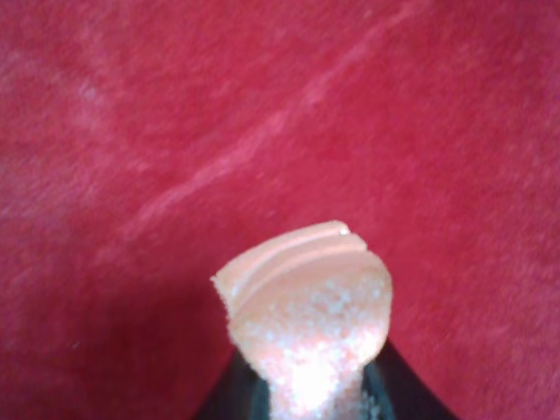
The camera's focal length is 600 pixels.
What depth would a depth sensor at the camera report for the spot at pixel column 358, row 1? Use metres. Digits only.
0.236
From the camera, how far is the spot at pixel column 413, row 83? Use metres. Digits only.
0.252
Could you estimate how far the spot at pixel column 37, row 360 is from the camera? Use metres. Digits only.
0.268
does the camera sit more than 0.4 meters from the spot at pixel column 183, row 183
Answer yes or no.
no
